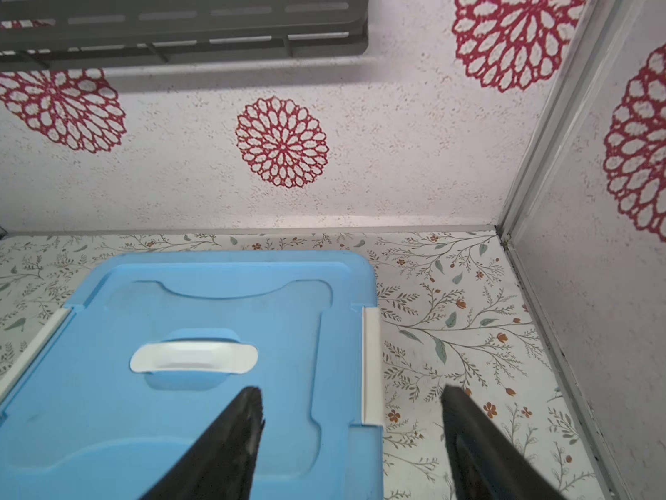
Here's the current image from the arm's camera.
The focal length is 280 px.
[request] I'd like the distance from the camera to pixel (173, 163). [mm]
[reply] 571 millimetres
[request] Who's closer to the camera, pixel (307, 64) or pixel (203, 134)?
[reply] Pixel (307, 64)
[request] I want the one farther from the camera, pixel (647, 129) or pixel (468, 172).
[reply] Pixel (468, 172)
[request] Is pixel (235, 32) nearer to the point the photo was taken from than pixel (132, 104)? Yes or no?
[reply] Yes
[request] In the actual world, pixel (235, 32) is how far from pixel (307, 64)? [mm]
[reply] 130 millimetres
